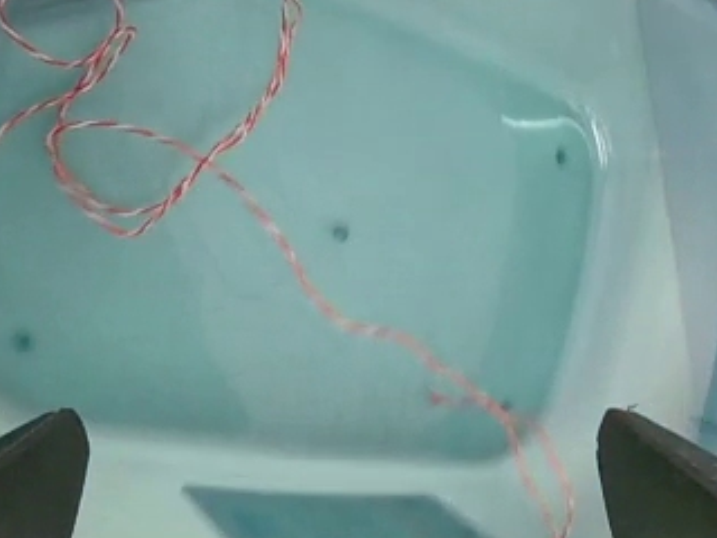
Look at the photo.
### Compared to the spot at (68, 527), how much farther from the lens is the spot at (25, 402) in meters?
The spot at (25, 402) is farther by 0.173 meters.

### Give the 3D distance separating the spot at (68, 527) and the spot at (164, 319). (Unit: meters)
approx 0.204 meters

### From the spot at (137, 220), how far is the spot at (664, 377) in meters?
~0.268 meters

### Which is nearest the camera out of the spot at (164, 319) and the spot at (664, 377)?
The spot at (164, 319) is the nearer one.

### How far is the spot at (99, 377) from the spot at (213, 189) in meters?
Straight line: 0.086 meters.

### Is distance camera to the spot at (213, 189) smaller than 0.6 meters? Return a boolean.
true

